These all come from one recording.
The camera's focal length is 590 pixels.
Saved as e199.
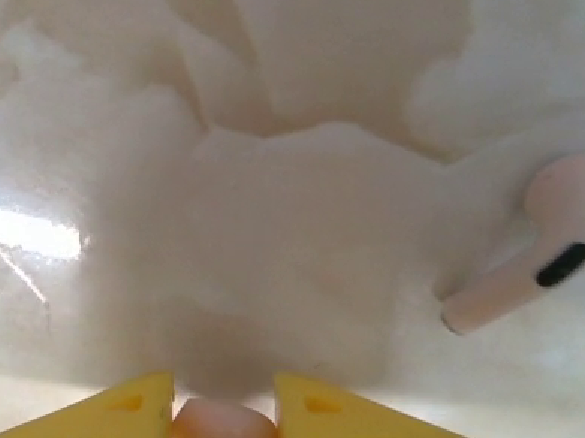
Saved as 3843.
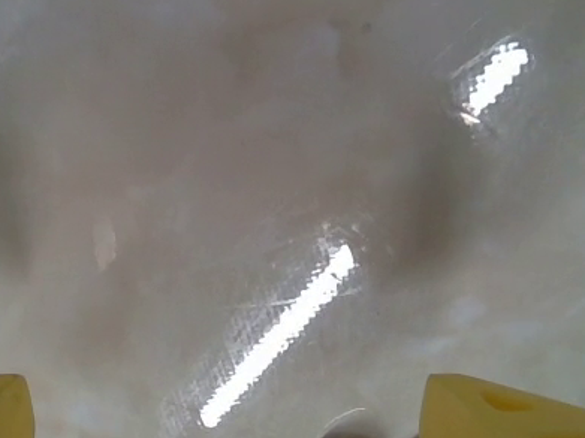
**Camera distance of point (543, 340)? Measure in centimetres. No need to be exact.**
Estimated at 12 cm.

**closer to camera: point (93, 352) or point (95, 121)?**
The nearer one is point (95, 121).

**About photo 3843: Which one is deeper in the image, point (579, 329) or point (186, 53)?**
Point (579, 329) is further.

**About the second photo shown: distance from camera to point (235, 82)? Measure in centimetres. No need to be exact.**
Roughly 9 cm.

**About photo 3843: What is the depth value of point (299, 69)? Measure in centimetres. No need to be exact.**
I'd estimate 9 cm.

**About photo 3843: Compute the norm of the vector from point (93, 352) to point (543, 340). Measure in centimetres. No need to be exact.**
~9 cm

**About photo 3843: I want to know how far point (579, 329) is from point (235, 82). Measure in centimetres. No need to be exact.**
I get 8 cm.

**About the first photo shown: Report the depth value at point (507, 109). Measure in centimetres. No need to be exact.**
8 cm, roughly.

